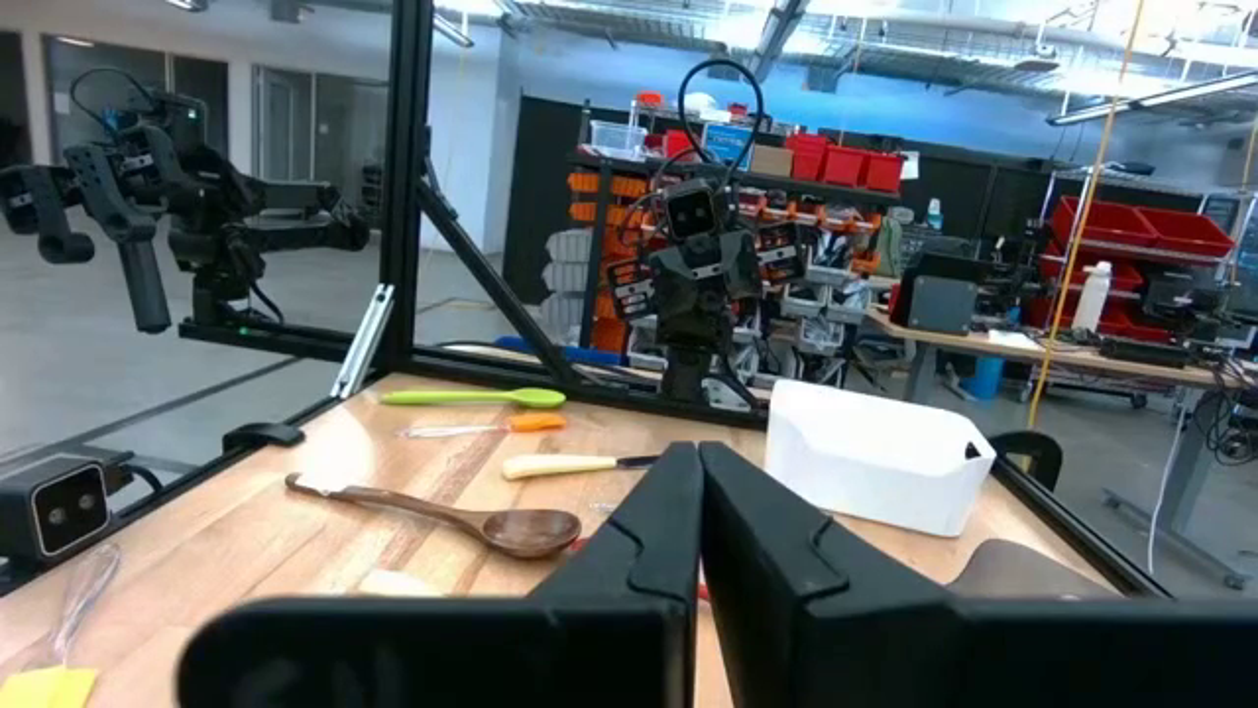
Where should a robot be, left or right of the white bin near (857,474), to push it away from the side edge of the picture it's nearest?
Answer: Right
Suppose the right side of the image were blacked out. Would the white bin near (857,474) be hidden?
Answer: Yes
